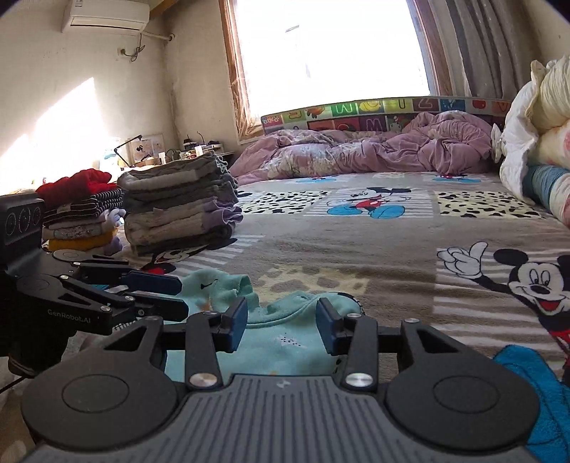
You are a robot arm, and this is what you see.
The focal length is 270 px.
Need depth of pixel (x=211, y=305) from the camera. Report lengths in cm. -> About 22 cm.
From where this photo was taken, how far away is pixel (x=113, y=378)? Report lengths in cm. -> 5 cm.
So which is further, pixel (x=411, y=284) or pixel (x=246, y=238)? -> It would be pixel (x=246, y=238).
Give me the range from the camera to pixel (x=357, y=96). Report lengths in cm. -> Somewhere near 148 cm.
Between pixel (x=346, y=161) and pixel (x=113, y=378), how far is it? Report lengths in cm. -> My estimate is 131 cm.
